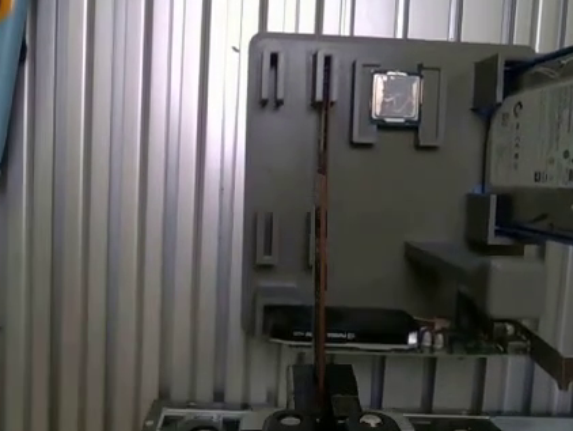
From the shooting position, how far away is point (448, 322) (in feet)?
1.136

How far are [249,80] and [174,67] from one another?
53mm

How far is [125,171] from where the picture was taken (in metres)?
0.375

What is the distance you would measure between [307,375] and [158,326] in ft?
0.835

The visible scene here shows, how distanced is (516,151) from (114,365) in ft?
1.026

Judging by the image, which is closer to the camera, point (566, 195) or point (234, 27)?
point (566, 195)

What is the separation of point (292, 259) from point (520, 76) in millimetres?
191

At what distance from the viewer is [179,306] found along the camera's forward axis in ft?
1.266

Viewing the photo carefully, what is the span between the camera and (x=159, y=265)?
0.383 meters

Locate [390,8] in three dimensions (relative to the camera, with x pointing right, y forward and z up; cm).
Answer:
(7.3, 38.0, 14.6)

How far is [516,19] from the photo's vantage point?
387 millimetres

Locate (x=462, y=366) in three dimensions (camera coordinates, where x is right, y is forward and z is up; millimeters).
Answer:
(133, 407, -114)

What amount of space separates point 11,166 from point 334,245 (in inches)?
9.19

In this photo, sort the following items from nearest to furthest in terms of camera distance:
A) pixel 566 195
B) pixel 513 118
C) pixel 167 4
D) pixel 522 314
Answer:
pixel 522 314 < pixel 566 195 < pixel 513 118 < pixel 167 4

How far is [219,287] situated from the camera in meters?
0.387

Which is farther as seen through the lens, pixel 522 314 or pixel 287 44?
pixel 287 44

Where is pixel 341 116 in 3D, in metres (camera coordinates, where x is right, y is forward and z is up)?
(0.038, 0.376, 0.069)

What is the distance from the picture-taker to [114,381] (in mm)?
387

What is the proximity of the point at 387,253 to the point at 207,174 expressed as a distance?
0.141 meters

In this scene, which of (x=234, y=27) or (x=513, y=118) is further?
(x=234, y=27)

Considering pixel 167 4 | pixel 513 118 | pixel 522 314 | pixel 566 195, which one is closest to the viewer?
pixel 522 314

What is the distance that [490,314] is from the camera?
255 mm

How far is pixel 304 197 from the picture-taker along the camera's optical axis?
1.249 ft
